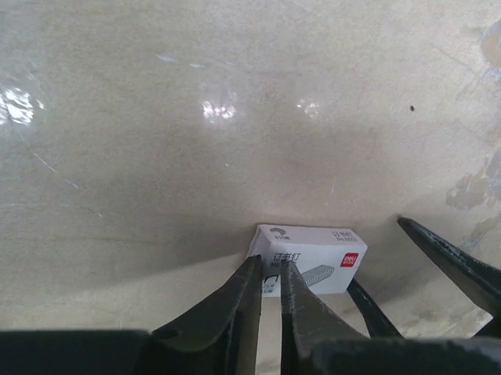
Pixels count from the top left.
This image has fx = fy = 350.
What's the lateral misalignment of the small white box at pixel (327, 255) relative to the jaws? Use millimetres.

25 mm to the right

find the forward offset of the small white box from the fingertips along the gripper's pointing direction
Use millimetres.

10 mm

